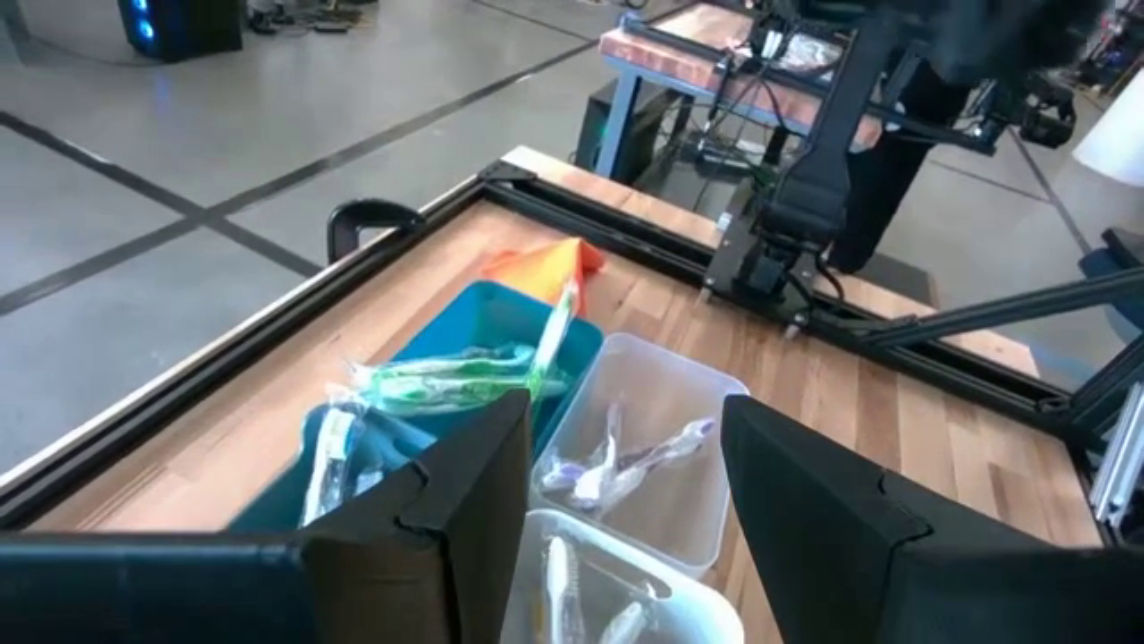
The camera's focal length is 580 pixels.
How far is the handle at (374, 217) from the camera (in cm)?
61.5
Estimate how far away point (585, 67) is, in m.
4.29
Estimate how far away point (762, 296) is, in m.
0.67
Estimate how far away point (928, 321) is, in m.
0.63
